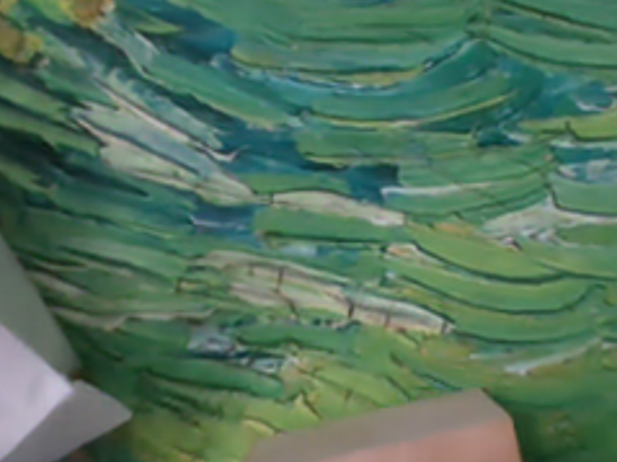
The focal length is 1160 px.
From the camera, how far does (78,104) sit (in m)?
0.291

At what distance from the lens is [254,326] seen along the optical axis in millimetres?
288

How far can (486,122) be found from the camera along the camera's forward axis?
11.39 inches

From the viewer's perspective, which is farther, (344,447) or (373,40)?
(373,40)

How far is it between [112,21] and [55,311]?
0.072 m

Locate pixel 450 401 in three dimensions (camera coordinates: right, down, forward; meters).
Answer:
(0.032, 0.038, 0.260)

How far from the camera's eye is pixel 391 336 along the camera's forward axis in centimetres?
28.8

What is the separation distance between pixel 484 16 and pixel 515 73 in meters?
0.016

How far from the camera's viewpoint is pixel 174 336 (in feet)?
0.945

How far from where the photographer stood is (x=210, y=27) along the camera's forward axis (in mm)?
291

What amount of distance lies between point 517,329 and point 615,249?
0.032 meters

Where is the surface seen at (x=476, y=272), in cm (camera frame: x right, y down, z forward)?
(4.2, 1.0, 28.8)

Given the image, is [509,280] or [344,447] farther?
[509,280]

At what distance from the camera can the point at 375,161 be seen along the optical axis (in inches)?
11.39

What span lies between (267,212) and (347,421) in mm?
55

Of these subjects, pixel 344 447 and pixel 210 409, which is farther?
pixel 210 409

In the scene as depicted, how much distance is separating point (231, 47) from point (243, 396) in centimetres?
8.6

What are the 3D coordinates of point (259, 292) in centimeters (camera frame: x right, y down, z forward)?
(-1.2, 1.5, 28.9)

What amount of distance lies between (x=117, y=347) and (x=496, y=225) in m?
0.098

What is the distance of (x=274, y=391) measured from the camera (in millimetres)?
288

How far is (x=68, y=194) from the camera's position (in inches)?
11.43
